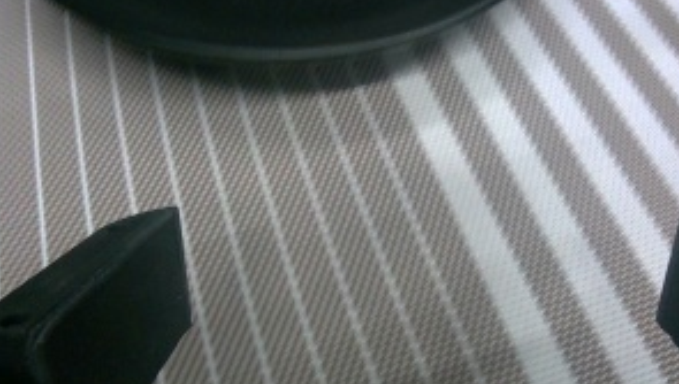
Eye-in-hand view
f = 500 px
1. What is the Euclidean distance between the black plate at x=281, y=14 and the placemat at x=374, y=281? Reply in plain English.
Estimated: 9.6cm.
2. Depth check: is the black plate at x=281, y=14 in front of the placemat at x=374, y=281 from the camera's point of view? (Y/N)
N.
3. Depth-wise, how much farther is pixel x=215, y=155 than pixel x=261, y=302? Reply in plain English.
Pixel x=215, y=155 is 2.3cm farther back.
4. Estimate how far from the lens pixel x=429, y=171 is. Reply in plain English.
Roughly 15.3cm.
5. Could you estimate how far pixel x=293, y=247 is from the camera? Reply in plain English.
Estimated at 14.3cm.
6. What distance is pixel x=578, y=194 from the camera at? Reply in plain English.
Around 14.8cm.
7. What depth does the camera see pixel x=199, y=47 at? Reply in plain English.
14.4cm, roughly.
